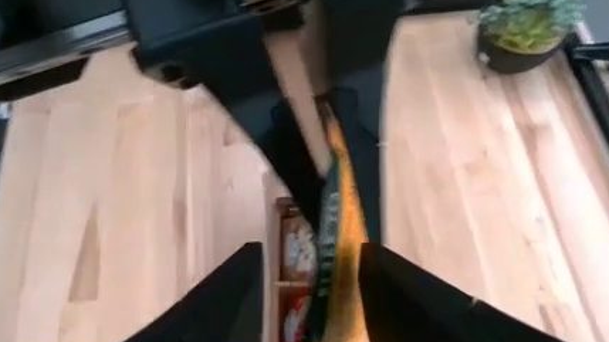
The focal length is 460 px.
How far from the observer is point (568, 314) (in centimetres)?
46.9

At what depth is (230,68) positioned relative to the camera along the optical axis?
0.114 m

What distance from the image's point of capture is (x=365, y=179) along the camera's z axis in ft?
0.415

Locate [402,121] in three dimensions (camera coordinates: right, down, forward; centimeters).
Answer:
(11.9, -6.0, 57.2)

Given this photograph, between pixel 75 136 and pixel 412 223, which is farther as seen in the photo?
pixel 75 136

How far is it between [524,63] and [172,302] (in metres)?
0.492

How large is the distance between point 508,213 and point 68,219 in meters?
0.492

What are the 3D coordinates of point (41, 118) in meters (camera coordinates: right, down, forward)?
(-0.335, -0.067, 0.566)

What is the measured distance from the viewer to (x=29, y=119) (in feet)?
1.851

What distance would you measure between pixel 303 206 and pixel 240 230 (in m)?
0.383

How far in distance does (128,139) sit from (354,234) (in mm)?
493

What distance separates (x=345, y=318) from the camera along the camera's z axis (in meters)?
0.109

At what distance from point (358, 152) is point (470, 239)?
0.420 metres

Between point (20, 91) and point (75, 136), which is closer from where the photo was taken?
point (20, 91)

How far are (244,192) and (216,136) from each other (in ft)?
0.274

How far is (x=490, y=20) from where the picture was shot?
1.834ft

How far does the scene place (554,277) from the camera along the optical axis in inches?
19.15

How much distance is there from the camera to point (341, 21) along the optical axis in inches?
4.53

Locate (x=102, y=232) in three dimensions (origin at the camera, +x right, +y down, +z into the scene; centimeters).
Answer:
(-22.5, 6.8, 49.8)

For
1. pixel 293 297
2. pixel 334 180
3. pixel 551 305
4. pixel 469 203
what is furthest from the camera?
pixel 469 203

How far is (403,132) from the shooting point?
56.5 centimetres

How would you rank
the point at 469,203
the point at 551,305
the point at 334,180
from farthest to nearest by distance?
1. the point at 469,203
2. the point at 551,305
3. the point at 334,180
